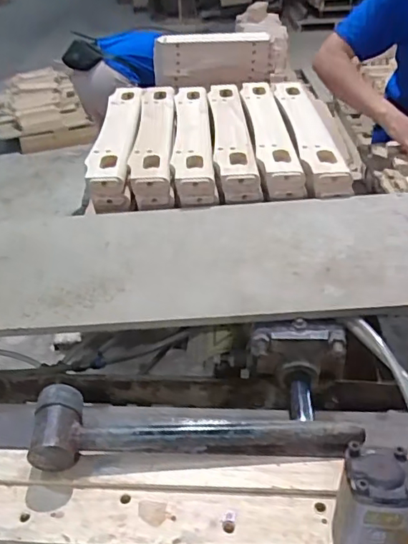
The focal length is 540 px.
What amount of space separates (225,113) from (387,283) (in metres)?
0.59

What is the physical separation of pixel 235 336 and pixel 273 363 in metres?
0.07

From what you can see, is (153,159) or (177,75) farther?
(177,75)

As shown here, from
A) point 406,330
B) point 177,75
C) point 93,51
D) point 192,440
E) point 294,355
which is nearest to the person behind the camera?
point 192,440

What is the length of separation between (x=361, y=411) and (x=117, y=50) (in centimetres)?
220.9

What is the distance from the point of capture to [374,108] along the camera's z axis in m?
1.24

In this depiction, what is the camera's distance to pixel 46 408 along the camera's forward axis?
21.01 inches

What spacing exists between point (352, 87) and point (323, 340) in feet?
2.69

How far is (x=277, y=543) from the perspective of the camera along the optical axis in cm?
46.8

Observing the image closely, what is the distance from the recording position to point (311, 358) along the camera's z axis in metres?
0.66

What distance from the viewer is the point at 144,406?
27.46 inches

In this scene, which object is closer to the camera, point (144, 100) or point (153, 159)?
point (153, 159)

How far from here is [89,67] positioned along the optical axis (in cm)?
242.5

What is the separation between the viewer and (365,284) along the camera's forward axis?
693 mm

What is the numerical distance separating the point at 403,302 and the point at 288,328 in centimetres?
14.3

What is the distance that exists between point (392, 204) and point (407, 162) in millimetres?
381

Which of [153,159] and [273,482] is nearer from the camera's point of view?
[273,482]

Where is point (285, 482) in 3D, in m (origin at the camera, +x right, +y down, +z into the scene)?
(0.078, 0.202, 0.510)

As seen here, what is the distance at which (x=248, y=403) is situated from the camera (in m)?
0.71

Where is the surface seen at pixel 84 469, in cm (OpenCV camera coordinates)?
(-12.1, 19.9, 52.9)

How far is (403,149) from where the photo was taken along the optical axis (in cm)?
124.1

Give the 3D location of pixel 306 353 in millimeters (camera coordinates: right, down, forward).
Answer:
(126, 101, 663)

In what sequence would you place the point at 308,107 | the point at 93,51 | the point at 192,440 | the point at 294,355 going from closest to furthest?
the point at 192,440 < the point at 294,355 < the point at 308,107 < the point at 93,51
